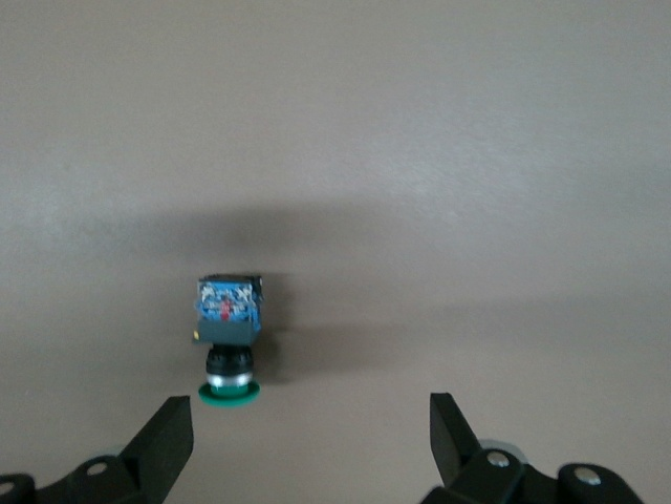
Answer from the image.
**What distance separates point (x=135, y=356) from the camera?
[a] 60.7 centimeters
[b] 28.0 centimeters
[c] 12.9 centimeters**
b

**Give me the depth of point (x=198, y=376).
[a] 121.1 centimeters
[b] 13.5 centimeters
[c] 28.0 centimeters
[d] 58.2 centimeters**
c

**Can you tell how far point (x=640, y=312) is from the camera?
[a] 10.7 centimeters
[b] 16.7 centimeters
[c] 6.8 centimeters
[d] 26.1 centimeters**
d

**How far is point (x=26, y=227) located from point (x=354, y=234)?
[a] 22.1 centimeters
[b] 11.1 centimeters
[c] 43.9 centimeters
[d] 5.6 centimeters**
a

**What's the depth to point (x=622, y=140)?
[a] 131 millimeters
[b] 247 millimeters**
b

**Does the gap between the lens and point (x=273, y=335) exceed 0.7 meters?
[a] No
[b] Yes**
a

